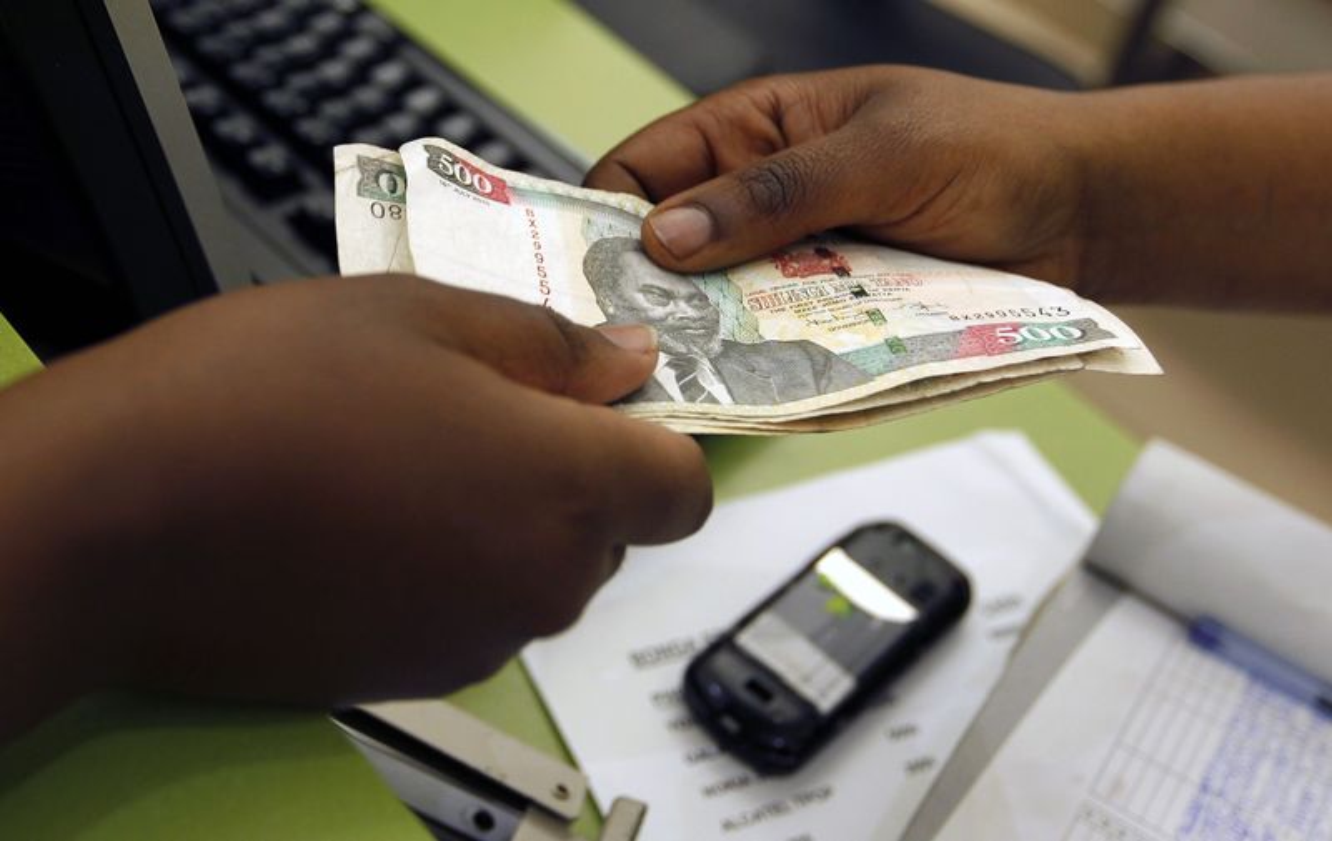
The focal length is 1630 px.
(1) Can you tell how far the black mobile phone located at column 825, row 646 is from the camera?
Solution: The black mobile phone located at column 825, row 646 sits about 42.2 cm away.
